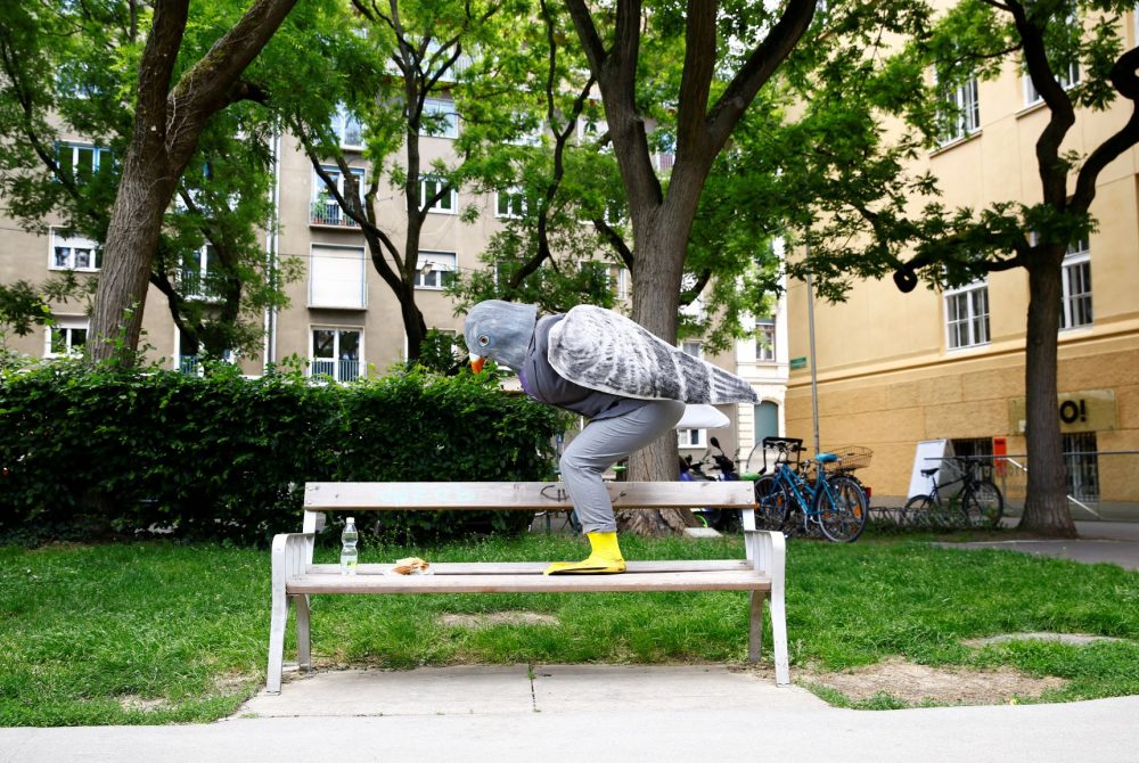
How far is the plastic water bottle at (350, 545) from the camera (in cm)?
490.2
